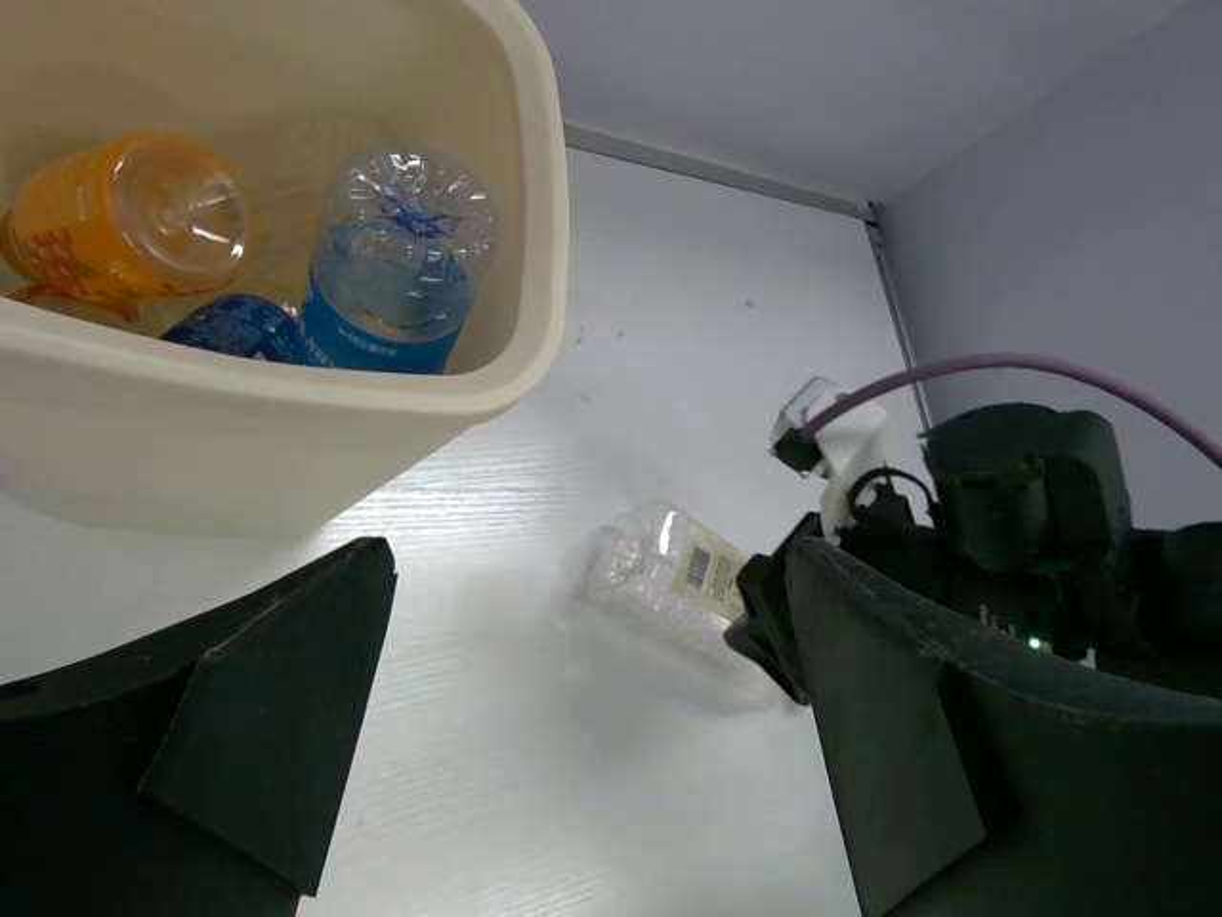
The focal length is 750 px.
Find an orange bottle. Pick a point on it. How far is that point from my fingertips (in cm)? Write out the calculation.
Where the fingertips would meet: pixel (586, 551), depth ~ 14.9 cm
Orange bottle: pixel (134, 218), depth ~ 28.1 cm
Forward = object depth - fingertip depth = 28.1 - 14.9 = 13.2 cm
Right of the fingertips ~ -17.7 cm
Down from the fingertips ~ -11.1 cm
Straight-line distance = sqrt(forward**2 + right**2 + down**2) = sqrt(13.2**2 + (-17.7)**2 + (-11.1)**2) = 24.7 cm
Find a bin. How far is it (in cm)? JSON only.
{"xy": [128, 430], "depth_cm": 23.3}
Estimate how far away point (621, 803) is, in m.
0.52
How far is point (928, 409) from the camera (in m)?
0.92
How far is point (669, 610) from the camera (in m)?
0.59
